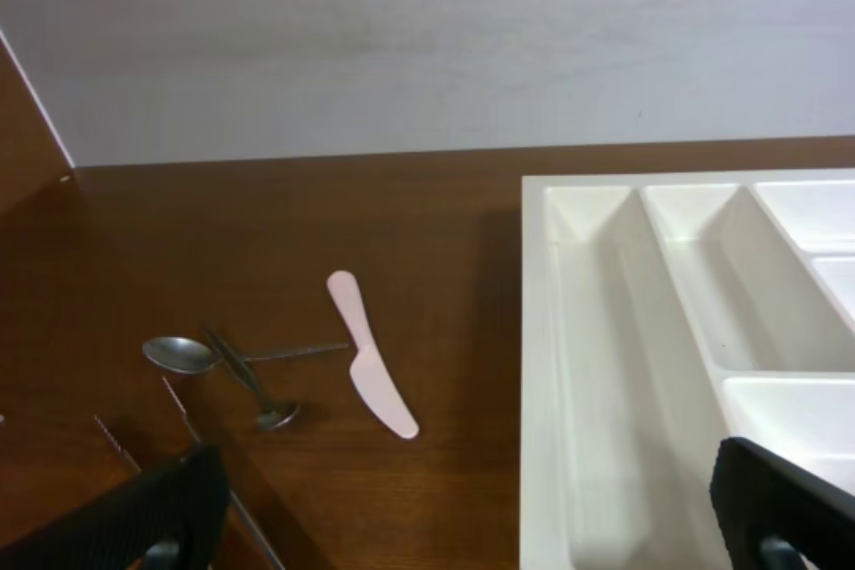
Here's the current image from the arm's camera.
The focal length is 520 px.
Q: If the handle near [342, 285] and the small metal spoon near [181, 355] traded places, would the handle near [342, 285] end up to the right or left of the small metal spoon near [181, 355]?
A: Left.
Q: Suppose the image is cut down the middle and the two halves trade places. Would the small metal spoon near [181, 355] then sit in the left-hand half?
A: No.
Q: If the handle near [342, 285] slid a bit rightward in the camera's view, would the room between it and the gripper become larger or smaller?
A: Smaller.
